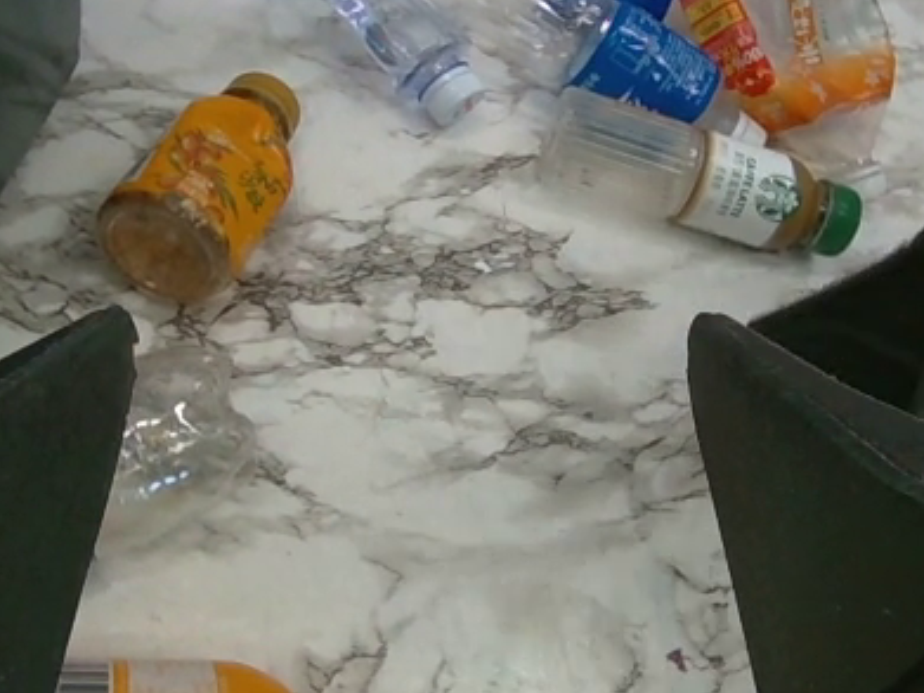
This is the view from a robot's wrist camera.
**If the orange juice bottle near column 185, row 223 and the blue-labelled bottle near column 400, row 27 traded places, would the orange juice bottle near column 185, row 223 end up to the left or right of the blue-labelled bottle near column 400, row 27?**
Right.

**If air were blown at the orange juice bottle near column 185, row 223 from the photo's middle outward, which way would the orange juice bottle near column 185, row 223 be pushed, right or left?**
Left.

